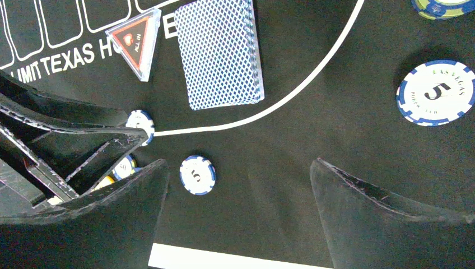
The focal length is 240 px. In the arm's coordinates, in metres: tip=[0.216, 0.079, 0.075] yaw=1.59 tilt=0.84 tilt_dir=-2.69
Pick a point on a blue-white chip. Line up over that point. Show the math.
Blue-white chip: pixel (196, 169)
Spot straight below the gripper: (272, 144)
Gap right in the image ≈ -0.075 m
Gap up in the image ≈ -0.030 m
Image right, in the arm's axes = (cos(yaw), sin(yaw)) = (cos(1.59), sin(1.59)) = (-0.019, 1.000)
Image up, in the arm's axes = (-sin(yaw), cos(yaw)) = (-1.000, -0.019)
Move = gap right × image right + gap up × image up = -0.075 × (-0.019, 1.000) + (-0.030) × (-1.000, -0.019) = (0.031, -0.074) m
Goal = tip + move = (0.216, 0.079) + (0.031, -0.074) = (0.247, 0.005) m
Distance to move = √(0.031² + (-0.074)²) = 0.080 m
Lined up before moving (within 0.02 m)? 0.080 ≥ 0.02, so no
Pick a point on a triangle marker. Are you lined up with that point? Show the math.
Triangle marker: pixel (133, 35)
Spot straight below the gripper: (272, 144)
Gap right in the image ≈ -0.143 m
Gap up in the image ≈ 0.105 m
Image right, in the arm's axes = (cos(yaw), sin(yaw)) = (cos(1.59), sin(1.59)) = (-0.019, 1.000)
Image up, in the arm's axes = (-sin(yaw), cos(yaw)) = (-1.000, -0.019)
Move = gap right × image right + gap up × image up = -0.143 × (-0.019, 1.000) + 0.105 × (-1.000, -0.019) = (-0.102, -0.145) m
Goal = tip + move = (0.216, 0.079) + (-0.102, -0.145) = (0.114, -0.066) m
Distance to move = √((-0.102)² + (-0.145)²) = 0.177 m
Lined up (within 0.02 m)? 0.177 ≥ 0.02, so no
